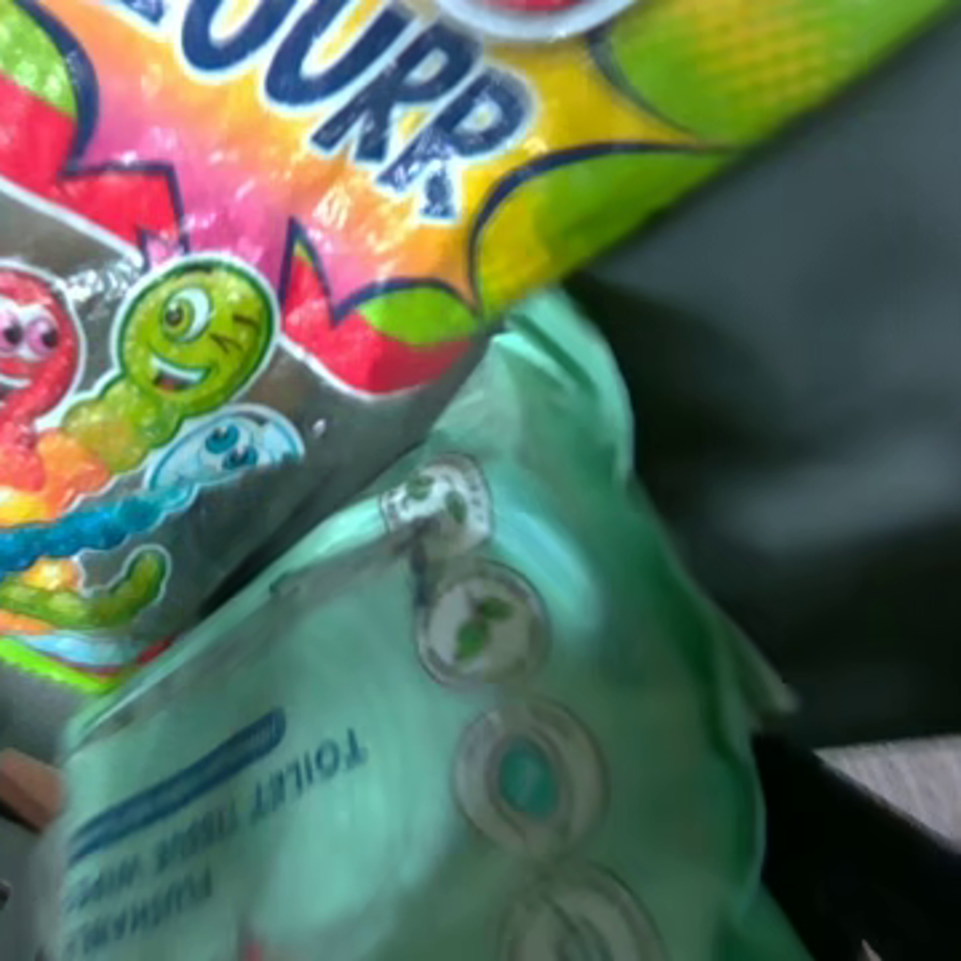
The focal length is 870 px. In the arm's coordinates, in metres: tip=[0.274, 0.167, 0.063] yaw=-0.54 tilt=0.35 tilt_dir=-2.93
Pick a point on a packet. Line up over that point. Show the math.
Packet: at (49, 270)
Going straight down, the gripper lands at: (350, 788)
Offset right in the image ~ -0.037 m
Offset up in the image ~ 0.048 m
Image right, in the arm's axes = (cos(yaw), sin(yaw)) = (cos(-0.54), sin(-0.54)) = (0.858, -0.514)
Image up, in the arm's axes = (-sin(yaw), cos(yaw)) = (0.514, 0.858)
Move = offset right * image right + offset up * image up = -0.037 * (0.858, -0.514) + 0.048 * (0.514, 0.858) = (-0.007, 0.060) m
Target = tip + move = (0.274, 0.167) + (-0.007, 0.060) = (0.267, 0.227) m
Distance to move = sqrt((-0.007)**2 + 0.060**2) = 0.060 m
Already lined up (within 0.02 m)? 0.060 >= 0.02, so no
